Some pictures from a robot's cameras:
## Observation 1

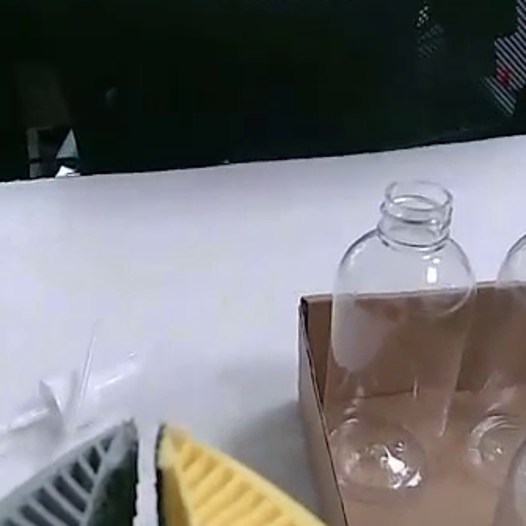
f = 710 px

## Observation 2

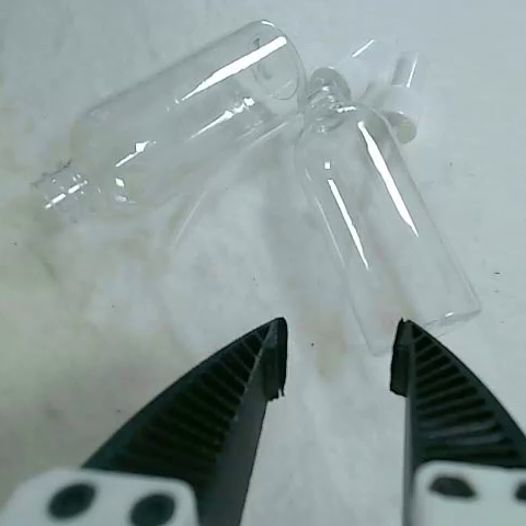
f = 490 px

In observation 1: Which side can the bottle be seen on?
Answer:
right
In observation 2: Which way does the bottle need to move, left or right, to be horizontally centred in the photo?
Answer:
right
